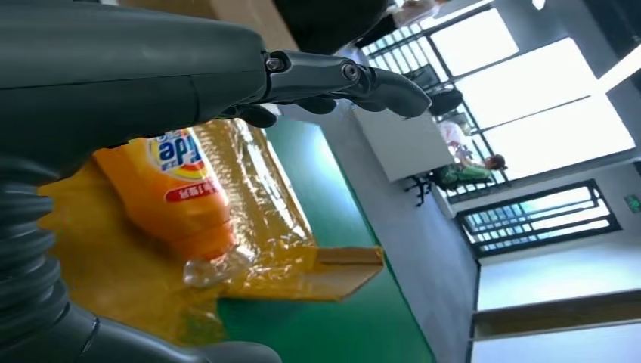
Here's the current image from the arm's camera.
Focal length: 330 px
[request] Please verify whether the lens is less than 10 cm from point (174,335). (yes/no)
[reply] no
